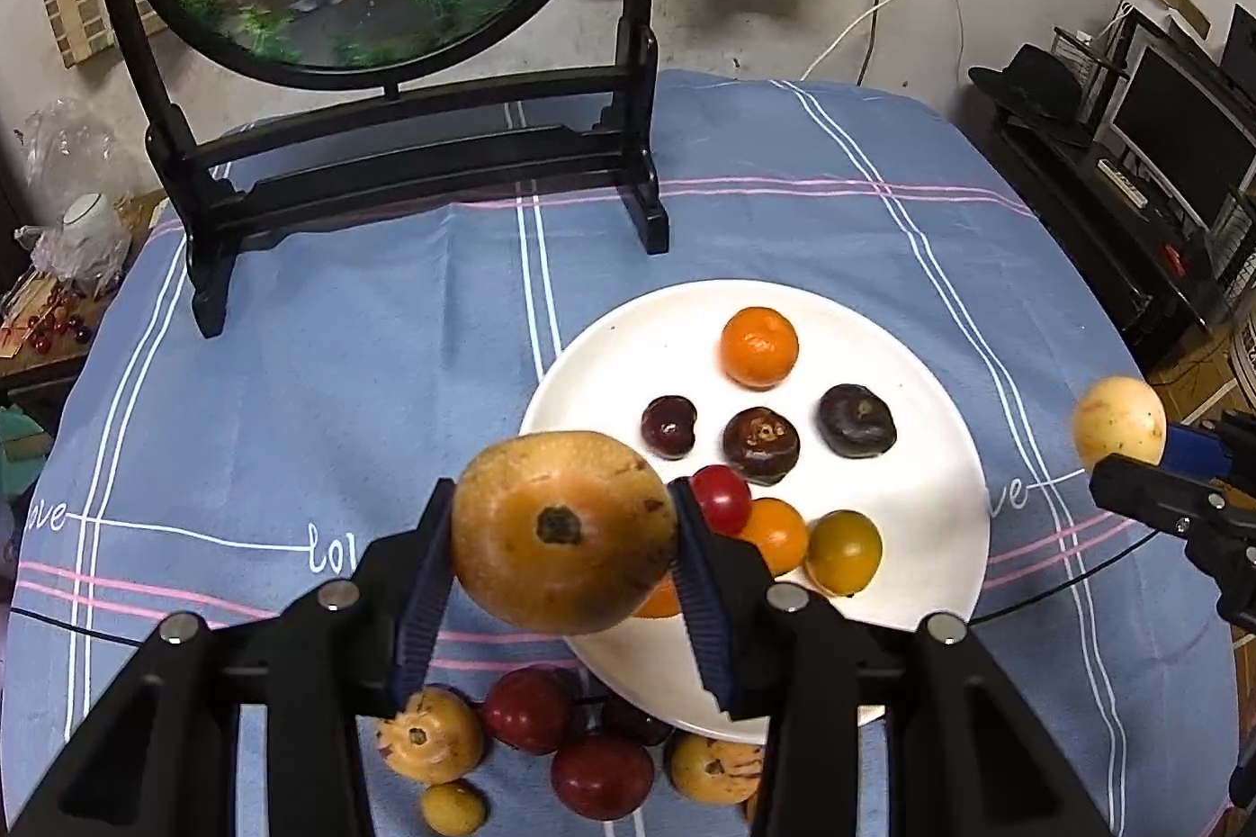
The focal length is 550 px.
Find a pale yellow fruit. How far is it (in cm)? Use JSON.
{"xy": [453, 808], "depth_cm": 16.7}
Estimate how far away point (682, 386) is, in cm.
30.5
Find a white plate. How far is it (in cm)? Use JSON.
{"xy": [922, 491], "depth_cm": 25.5}
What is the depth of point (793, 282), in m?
0.361
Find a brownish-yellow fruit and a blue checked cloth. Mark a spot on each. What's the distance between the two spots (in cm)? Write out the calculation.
Brownish-yellow fruit: pixel (562, 524), depth ~ 9.8 cm
Blue checked cloth: pixel (223, 475), depth ~ 27.6 cm
Gap across the image ~ 20.3 cm
Depth gap = 27.6 - 9.8 = 17.8 cm
Distance = sqrt(gap across the image**2 + depth gap**2) = sqrt(20.3**2 + 17.8**2) = 27.0 cm
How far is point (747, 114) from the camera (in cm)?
48.0
